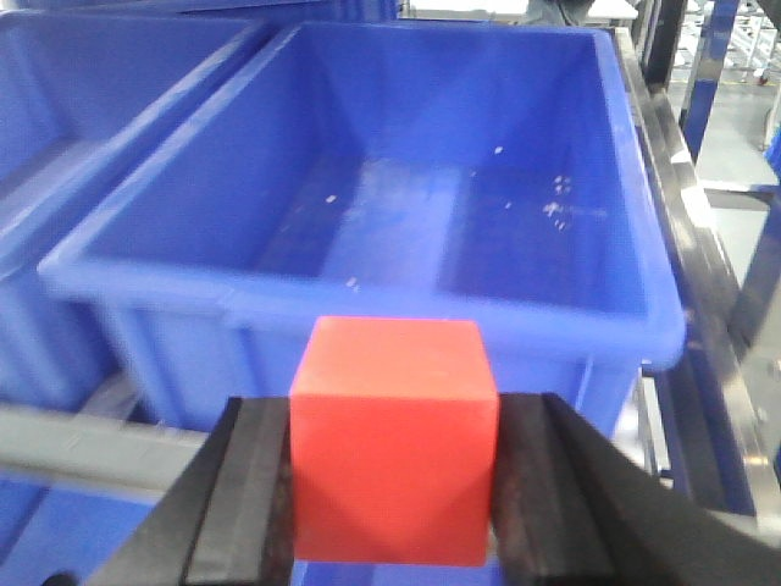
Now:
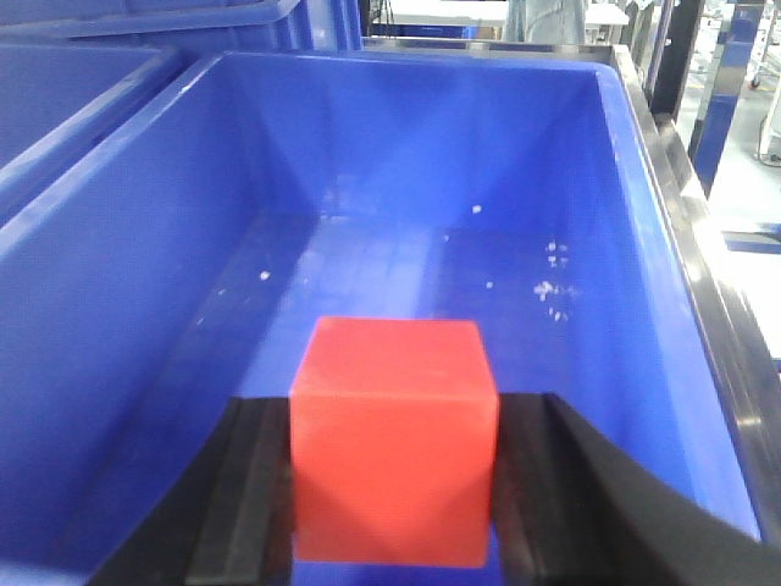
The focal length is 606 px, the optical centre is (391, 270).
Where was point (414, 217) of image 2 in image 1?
[447, 158]
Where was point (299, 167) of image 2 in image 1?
[356, 117]
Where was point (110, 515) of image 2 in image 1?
hidden
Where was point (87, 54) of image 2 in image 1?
[193, 24]
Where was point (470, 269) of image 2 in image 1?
[492, 195]
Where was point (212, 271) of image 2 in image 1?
[291, 193]
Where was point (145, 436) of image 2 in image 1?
hidden
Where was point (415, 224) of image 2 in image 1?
[448, 163]
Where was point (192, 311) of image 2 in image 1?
[278, 221]
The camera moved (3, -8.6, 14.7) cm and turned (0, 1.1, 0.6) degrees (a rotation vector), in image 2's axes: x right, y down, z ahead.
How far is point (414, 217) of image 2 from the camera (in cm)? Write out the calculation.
In image 1: (447, 158)
Lens distortion: small
Without the rotation = (447, 158) rotated by (0, -1.1, -0.6) degrees = (434, 158)
Disparity in y = 158 − 217 = -59 px
Pixels from centre = 158 − 270 = -112 px
Depth = (focal length × move down − pixels from centre × move ahead) / disparity = (606 × (-8.6) − (-112) × 14.7) / (-59) = (-5211.6 − (-1646.4)) / (-59) = -3565.2 / (-59) = 60.4 cm
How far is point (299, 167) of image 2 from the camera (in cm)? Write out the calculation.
In image 1: (356, 117)
Lens distortion: small
Without the rotation = (356, 117) rotated by (0, -1.1, -0.6) degrees = (343, 117)
Disparity in y = 117 − 167 = -50 px
Pixels from centre = 117 − 270 = -153 px
Depth = (focal length × move down − pixels from centre × move ahead) / disparity = (606 × (-8.6) − (-153) × 14.7) / (-50) = (-5211.6 − (-2249.1)) / (-50) = -2962.5 / (-50) = 59.2 cm
